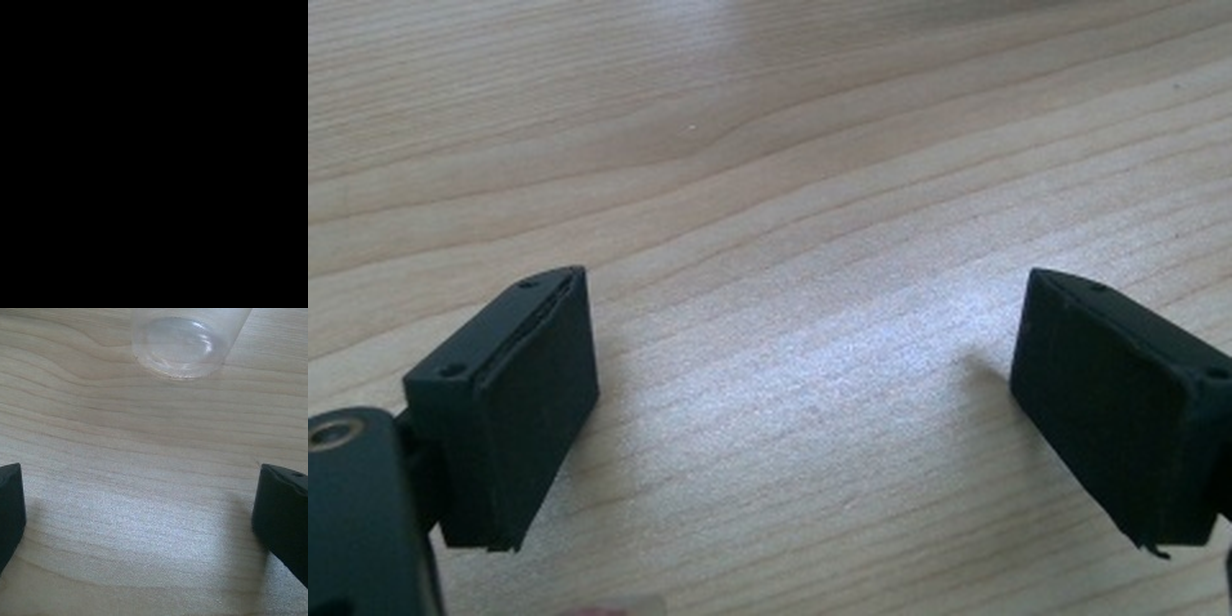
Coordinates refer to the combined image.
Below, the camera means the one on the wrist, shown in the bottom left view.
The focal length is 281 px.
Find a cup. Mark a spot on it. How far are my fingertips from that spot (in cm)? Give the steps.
Where the fingertips would meet: pixel (136, 478), depth ≈ 11.2 cm
Cup: pixel (183, 341), depth ≈ 13.9 cm
Forward = object depth - fingertip depth = 13.9 - 11.2 = 2.7 cm
Right of the fingertips ≈ 2.6 cm
Down from the fingertips ≈ -6.7 cm
Straight-line distance = √(forward² + right² + down²) = √(2.7² + 2.6² + (-6.7)²) = 7.7 cm
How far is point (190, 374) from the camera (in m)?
0.14
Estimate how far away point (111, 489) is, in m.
0.11
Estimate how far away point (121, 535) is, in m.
0.10
